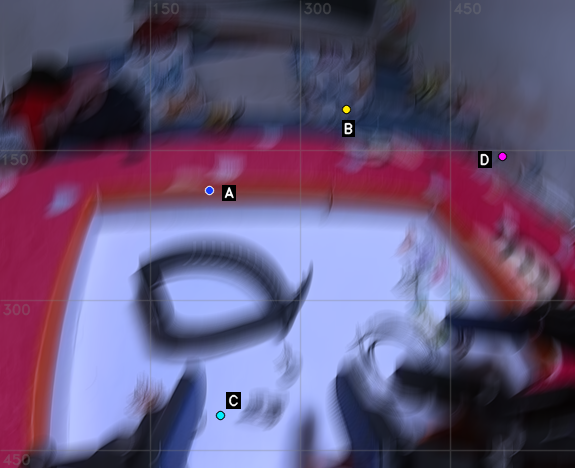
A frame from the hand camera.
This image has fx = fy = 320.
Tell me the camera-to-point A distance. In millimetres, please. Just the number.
229
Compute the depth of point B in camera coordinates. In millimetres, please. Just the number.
1823
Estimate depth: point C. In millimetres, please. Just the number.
127
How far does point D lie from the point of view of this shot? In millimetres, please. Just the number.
1554
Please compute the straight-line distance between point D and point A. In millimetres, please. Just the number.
1929
